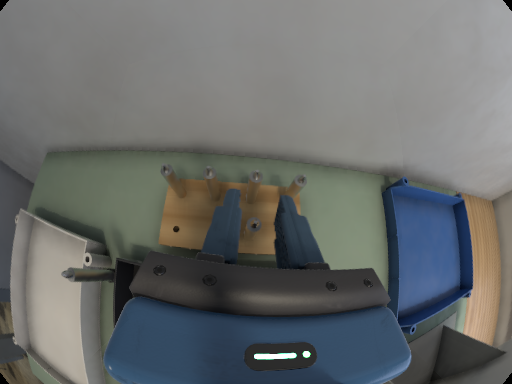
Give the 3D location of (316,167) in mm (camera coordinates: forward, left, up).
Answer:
(311, -104, 42)

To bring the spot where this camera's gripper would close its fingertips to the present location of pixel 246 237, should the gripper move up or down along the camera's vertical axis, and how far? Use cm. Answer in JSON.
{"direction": "down", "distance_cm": 4.1}

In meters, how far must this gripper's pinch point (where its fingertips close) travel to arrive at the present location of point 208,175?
0.07

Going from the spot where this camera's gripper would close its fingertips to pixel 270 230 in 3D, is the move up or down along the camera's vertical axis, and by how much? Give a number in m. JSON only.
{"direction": "down", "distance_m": 0.038}

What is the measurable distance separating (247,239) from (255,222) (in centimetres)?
7.0

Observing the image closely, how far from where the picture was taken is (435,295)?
23.4cm

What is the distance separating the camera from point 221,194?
0.838ft

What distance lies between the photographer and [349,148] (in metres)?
0.27

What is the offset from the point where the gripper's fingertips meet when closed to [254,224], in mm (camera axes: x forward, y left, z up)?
(11, 3, -16)

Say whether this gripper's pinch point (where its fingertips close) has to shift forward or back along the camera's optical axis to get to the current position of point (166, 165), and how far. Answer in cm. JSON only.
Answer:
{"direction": "forward", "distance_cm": 2.4}

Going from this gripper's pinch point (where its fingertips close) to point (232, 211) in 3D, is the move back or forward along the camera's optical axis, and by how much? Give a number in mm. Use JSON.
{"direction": "back", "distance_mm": 38}

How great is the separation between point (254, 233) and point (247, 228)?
0.037ft

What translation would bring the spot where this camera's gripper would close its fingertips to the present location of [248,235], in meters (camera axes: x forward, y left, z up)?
(0.044, 0.010, -0.034)

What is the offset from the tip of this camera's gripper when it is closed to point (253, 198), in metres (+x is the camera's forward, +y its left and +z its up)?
(0.082, 0.005, 0.004)

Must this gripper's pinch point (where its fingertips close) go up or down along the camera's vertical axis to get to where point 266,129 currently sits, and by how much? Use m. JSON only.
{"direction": "up", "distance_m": 0.096}

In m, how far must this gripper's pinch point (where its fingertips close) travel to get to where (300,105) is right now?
0.13

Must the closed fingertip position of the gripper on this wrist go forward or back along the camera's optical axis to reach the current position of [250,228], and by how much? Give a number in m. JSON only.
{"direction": "forward", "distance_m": 0.019}

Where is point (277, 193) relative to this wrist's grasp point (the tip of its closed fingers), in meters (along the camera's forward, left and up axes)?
(0.112, -0.029, 0.010)

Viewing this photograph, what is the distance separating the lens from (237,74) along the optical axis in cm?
16.3
